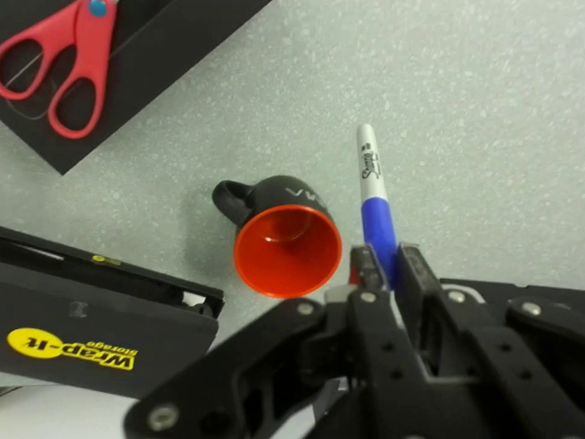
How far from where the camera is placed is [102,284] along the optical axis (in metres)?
0.42

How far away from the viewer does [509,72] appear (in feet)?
1.31

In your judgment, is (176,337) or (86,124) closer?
(86,124)

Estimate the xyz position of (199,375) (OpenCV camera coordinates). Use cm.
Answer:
(-2.0, 3.3, 9.6)

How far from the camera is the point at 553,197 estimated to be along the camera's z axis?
46.5cm

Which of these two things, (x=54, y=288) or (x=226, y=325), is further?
(x=226, y=325)

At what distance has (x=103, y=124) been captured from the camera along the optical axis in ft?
1.03

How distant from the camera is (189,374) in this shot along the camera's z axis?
0.10 meters

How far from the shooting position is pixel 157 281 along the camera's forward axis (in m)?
0.44

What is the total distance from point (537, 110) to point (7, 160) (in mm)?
484

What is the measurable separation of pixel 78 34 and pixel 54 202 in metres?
0.19

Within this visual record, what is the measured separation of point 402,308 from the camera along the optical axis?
16.1 cm

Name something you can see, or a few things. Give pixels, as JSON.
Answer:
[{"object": "pen", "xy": [375, 201]}]

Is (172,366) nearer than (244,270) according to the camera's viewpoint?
No

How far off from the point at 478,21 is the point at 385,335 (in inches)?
14.33

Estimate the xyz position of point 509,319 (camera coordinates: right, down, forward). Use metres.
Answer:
(0.059, 0.027, 0.120)

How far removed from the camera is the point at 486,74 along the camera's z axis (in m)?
0.40

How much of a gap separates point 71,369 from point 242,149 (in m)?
0.28
